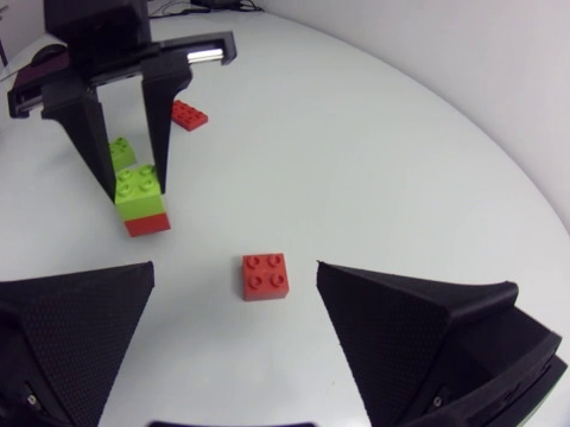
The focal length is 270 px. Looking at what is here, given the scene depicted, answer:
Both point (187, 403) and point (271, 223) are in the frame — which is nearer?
point (187, 403)

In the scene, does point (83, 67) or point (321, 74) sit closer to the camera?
point (83, 67)

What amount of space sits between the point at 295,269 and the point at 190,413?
0.140 metres

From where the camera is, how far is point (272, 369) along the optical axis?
170 millimetres

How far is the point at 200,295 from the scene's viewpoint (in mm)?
194

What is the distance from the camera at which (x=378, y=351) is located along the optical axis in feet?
0.223

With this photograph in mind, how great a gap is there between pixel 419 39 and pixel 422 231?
1.692ft

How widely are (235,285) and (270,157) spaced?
0.502 feet

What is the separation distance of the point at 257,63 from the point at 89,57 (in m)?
0.406

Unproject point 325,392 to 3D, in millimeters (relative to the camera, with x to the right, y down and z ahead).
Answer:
(35, 129, 165)

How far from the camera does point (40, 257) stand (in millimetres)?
175

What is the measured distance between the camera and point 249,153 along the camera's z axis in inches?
11.69

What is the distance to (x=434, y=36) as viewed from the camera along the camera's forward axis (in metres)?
0.456

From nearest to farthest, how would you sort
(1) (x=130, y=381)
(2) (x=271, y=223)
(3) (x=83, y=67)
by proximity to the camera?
(3) (x=83, y=67) → (1) (x=130, y=381) → (2) (x=271, y=223)

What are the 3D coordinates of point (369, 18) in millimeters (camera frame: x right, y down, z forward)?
(251, -503, 555)

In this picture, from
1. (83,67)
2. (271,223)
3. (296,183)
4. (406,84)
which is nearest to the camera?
(83,67)

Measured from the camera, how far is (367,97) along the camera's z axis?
1.416 ft

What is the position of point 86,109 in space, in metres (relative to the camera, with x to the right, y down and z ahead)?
(-0.113, -0.061, 0.117)

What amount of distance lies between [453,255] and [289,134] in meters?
0.244

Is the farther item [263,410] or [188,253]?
[188,253]

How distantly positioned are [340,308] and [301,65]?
1.659ft

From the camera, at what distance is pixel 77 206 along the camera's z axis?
216mm

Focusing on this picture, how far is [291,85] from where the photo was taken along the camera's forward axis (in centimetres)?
41.4
